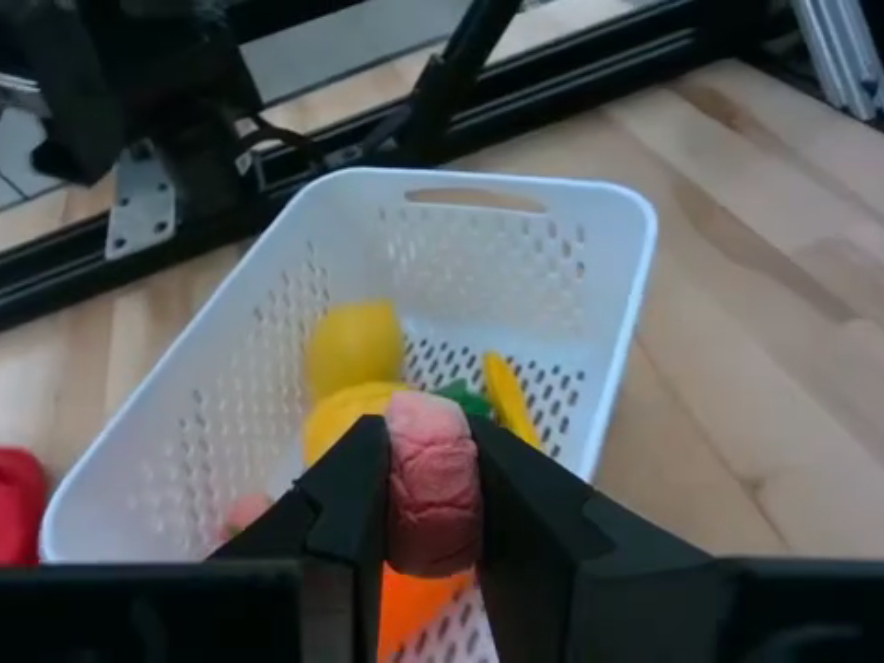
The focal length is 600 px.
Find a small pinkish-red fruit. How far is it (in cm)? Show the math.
Pixel: (431, 442)
Opposite edges: (431, 394), (436, 578)
Apparent span = sqrt((436 - 431)^2 + (578 - 394)^2) = 184 px
Real span ≈ 2.9 cm
Distance = focal length * real span / apparent span = 600 * 2.9 / 184 = 9.5 cm
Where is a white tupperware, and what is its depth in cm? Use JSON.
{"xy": [512, 188], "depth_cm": 23.6}
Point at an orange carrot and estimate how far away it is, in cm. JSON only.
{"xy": [411, 593], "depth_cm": 20.3}
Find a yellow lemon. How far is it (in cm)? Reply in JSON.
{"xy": [354, 341], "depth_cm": 26.1}
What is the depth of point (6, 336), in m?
0.408
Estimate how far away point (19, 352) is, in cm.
39.1
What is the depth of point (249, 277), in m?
0.243
